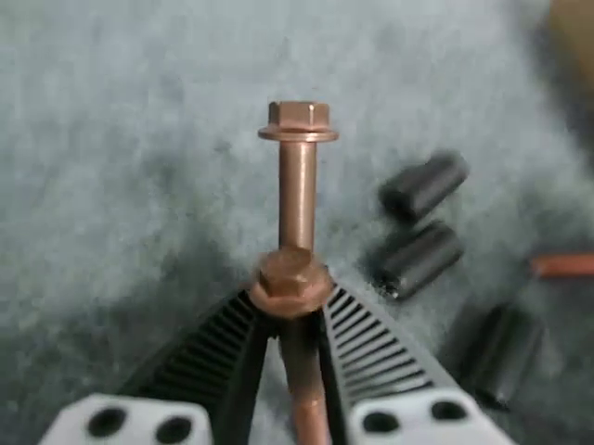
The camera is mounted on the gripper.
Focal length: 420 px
**Question:** Say how far the bolt at (297, 186) is from the spot at (13, 349). In centimeters, please. A rough figure will do.
**Answer:** 11

**Question:** Let me know the depth of the spot at (110, 300). In centimeters, please. A rough figure will do.
**Answer:** 15

**Question:** Looking at this photo, is the spot at (392, 400) farther from the camera than the bolt at (297, 186)? (Y/N)
**Answer:** N

**Question:** Tell me the distance from the camera to the spot at (238, 184). In centimeters, please. A rough figure will do.
**Answer:** 18

**Question:** Which of these two is further from the camera: the spot at (13, 349), the spot at (545, 285)?
**Answer:** spot at (545, 285)

